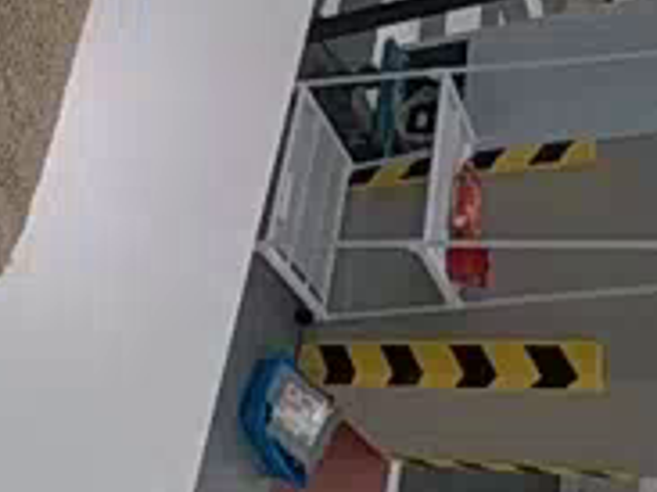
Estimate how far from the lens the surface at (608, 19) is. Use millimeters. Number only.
2472
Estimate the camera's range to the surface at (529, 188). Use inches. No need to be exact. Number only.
89
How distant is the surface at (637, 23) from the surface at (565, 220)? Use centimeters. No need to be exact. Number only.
71
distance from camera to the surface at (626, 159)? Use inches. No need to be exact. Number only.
86
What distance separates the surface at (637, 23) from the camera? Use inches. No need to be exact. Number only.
95
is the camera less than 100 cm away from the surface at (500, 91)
No
